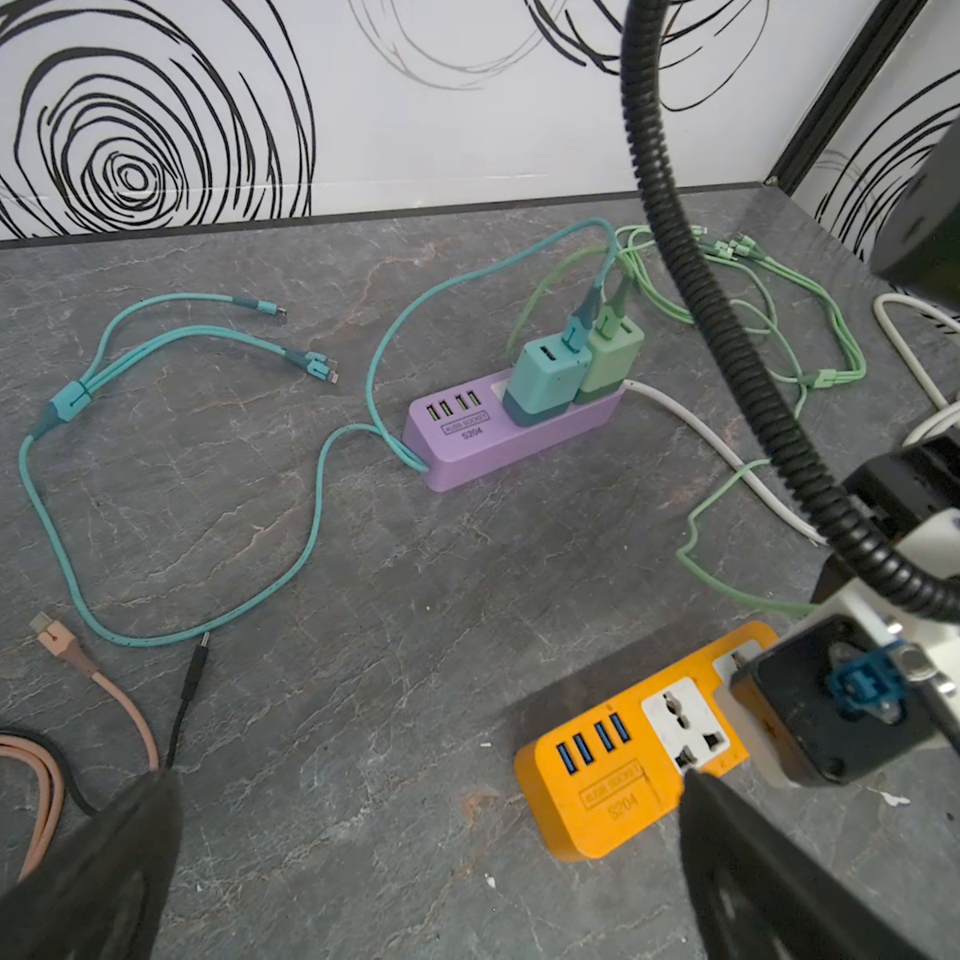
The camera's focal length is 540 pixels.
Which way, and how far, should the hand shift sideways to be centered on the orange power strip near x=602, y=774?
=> 80 millimeters to the right
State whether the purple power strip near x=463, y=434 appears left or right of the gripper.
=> right
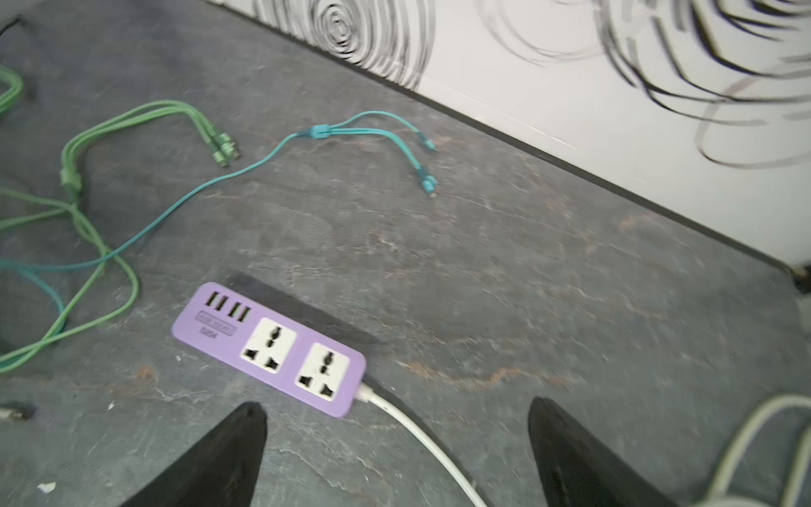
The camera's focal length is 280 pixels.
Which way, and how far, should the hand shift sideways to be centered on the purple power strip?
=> 111 millimeters to the left
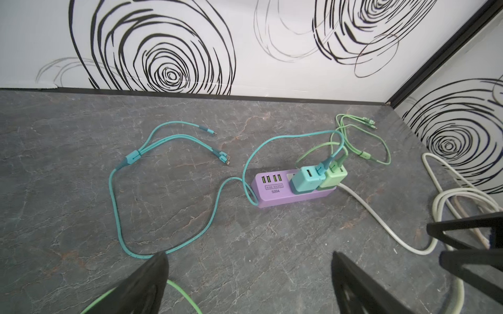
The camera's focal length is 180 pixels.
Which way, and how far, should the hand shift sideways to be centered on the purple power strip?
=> 43 millimeters to the right
